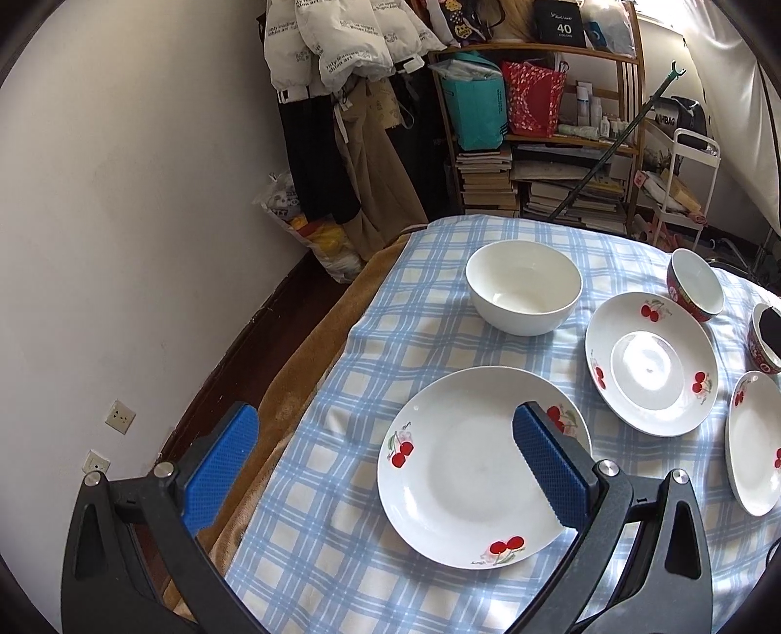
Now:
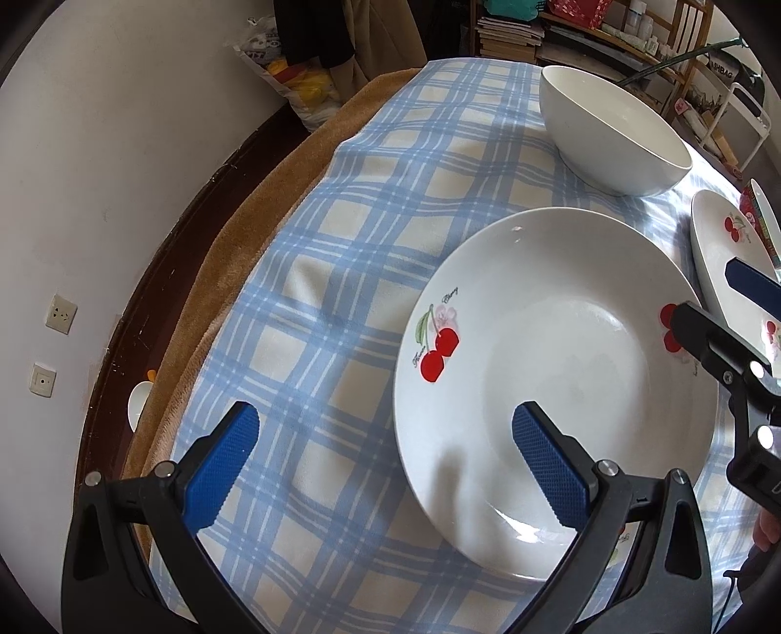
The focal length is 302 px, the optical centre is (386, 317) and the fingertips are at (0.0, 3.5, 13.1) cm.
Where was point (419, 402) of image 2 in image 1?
[391, 477]
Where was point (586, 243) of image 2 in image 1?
[487, 385]
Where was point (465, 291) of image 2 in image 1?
[416, 422]
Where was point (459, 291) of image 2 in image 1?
[411, 423]
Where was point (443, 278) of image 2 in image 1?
[401, 417]
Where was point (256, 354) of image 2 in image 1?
[310, 459]
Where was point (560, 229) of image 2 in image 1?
[472, 381]
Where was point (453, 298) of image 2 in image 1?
[408, 427]
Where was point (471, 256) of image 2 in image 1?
[418, 404]
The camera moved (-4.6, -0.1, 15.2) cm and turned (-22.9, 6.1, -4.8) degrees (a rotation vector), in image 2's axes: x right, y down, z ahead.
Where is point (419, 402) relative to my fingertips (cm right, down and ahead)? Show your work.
In image 1: (391, 477)
Lens distortion: large, but it mostly cancels out here
Without the rotation = (391, 477) rotated by (22.9, -6.1, 4.8) degrees = (352, 343)
Parallax in x = 352 - 419 = -67 px
Pixels from centre = 352 - 386 = -34 px
Depth = (focal length × move right - pixels from centre × move ahead) / parallax = (302 × (-4.6) - (-34) × 15.2) / (-67) = (-1389.2 - (-516.8)) / (-67) = -872.4 / (-67) = 13.0 cm
Right of the camera = (x - centre x) × depth / focal length = (419 - 386) × 13.0 / 302 = 1.4 cm
Down from the camera = (y - centre y) × depth / focal length = (402 - 317) × 13.0 / 302 = 3.7 cm
From the fingertips = (right, down, depth) - fingertips = (1.4, 3.7, 13.0) - (0.0, 3.5, 13.1) = (1.4, 0.2, -0.1) cm
Would the fingertips close on that exact spot? yes
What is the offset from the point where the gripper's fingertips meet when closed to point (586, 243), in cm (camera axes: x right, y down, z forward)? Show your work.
In image 1: (487, 385)
Lens distortion: too large to triangulate
Depth ≈ 13.6 cm
Right of the camera ≈ 11.0 cm
Down from the camera ≈ -4.1 cm
From the fingertips = (right, down, depth) - fingertips = (11.0, -4.1, 13.6) - (0.0, 3.5, 13.1) = (11.0, -7.6, 0.5) cm
Would the fingertips close on that exact spot? no
